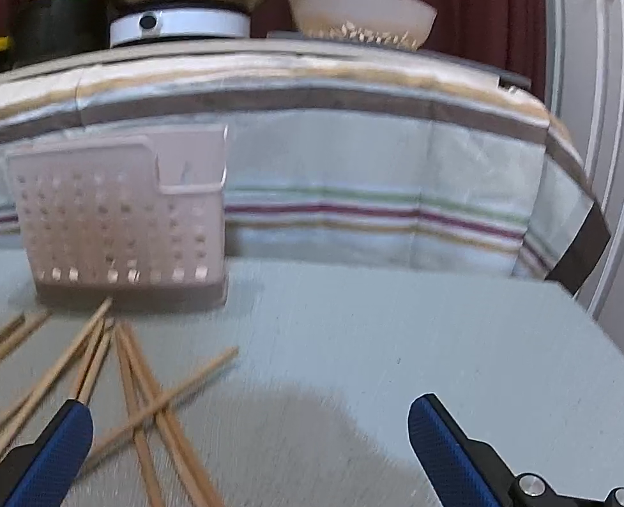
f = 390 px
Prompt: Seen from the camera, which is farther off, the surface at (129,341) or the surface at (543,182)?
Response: surface at (543,182)

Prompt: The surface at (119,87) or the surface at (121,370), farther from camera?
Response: surface at (119,87)

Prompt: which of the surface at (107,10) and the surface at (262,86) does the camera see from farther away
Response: surface at (107,10)

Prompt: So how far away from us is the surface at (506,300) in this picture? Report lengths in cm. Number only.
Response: 37.8

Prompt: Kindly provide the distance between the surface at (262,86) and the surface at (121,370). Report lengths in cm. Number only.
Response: 34.2

